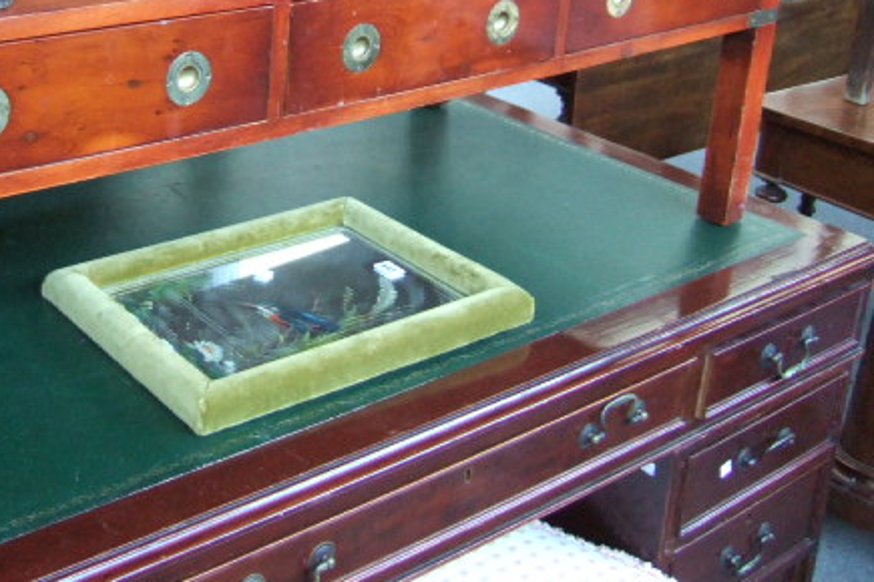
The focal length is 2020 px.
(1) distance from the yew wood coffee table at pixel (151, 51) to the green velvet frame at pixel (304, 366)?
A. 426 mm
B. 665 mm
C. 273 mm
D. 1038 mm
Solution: A.
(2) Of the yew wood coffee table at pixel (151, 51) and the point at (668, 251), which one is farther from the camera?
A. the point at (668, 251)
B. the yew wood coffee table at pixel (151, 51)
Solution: A.
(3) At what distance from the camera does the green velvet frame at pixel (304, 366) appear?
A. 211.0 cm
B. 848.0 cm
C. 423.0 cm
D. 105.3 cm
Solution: A.
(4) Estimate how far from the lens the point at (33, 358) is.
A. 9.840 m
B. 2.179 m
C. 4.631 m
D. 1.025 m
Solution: B.
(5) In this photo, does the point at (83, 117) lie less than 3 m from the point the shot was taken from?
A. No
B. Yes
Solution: B.
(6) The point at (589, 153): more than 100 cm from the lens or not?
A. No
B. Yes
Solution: B.
